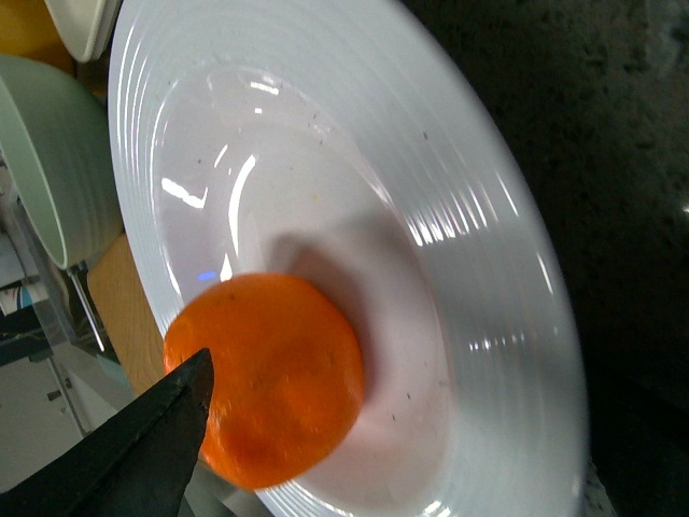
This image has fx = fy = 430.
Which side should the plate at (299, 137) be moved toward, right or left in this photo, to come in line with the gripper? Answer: Right
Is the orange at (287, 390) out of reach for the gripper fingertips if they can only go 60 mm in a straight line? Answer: No
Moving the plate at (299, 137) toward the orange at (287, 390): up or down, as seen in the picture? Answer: Down
